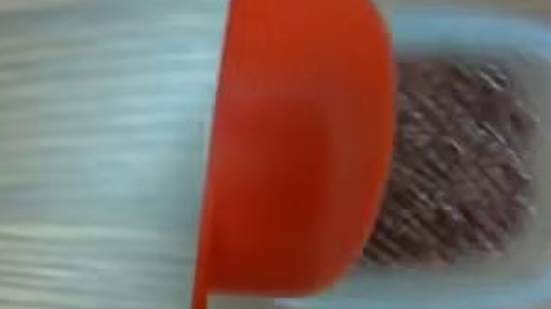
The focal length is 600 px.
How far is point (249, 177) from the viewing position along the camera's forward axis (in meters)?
0.094

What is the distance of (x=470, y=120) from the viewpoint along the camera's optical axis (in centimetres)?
28.6

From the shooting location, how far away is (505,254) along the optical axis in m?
0.324

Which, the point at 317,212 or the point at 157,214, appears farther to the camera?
the point at 157,214

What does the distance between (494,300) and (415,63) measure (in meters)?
0.138

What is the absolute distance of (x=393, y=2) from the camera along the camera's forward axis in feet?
1.016

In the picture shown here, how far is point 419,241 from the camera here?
28.6 centimetres

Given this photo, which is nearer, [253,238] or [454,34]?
[253,238]

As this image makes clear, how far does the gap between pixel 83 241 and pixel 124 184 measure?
0.037 metres

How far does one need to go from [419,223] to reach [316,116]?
20.3 centimetres

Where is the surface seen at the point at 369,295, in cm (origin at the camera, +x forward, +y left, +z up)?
(31.9, -4.9, -7.5)

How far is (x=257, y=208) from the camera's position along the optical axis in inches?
3.75

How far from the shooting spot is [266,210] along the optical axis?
9.6 centimetres

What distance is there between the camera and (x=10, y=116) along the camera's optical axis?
29.6 cm

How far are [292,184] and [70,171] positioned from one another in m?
0.232

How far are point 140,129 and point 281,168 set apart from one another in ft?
0.720

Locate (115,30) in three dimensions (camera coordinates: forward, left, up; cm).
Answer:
(29.8, 8.1, 6.3)

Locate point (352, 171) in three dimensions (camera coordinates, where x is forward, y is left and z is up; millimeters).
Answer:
(100, -12, -3)

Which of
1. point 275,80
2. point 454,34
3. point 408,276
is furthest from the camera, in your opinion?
point 408,276

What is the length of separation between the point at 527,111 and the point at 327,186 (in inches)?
8.50

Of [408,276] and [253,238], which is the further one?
[408,276]

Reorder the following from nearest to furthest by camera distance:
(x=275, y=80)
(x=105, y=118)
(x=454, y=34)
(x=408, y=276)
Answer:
(x=275, y=80) → (x=454, y=34) → (x=105, y=118) → (x=408, y=276)

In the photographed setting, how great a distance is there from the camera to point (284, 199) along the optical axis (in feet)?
0.316
